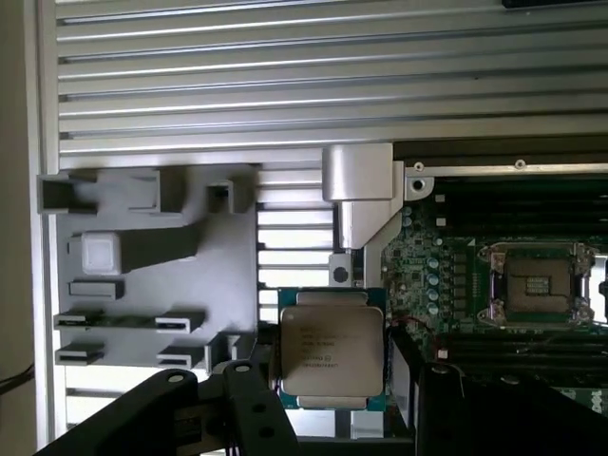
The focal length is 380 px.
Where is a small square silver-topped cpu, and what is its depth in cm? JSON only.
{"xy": [332, 344], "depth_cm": 14.8}
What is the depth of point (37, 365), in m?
0.405
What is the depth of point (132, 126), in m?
0.386
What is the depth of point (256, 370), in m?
0.111
